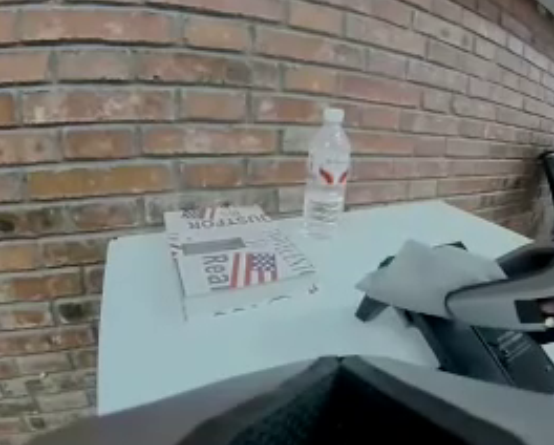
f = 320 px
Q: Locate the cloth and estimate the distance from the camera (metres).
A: (424, 282), 0.236 meters
